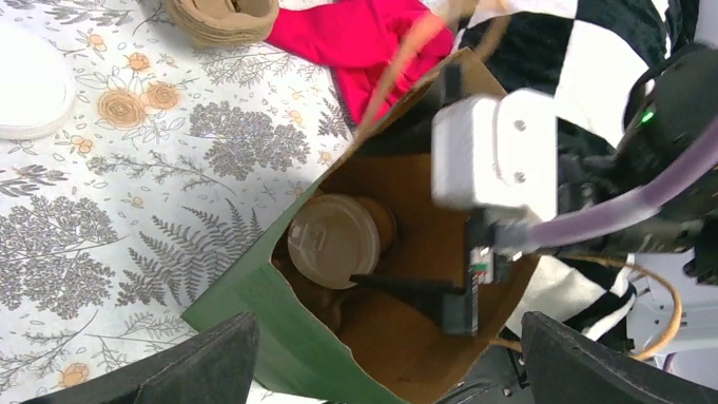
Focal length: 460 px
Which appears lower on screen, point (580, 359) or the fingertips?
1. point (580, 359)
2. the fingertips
1
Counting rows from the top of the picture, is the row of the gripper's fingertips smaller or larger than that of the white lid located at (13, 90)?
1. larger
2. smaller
1
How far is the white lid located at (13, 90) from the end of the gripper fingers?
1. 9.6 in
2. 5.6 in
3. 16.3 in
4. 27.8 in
3
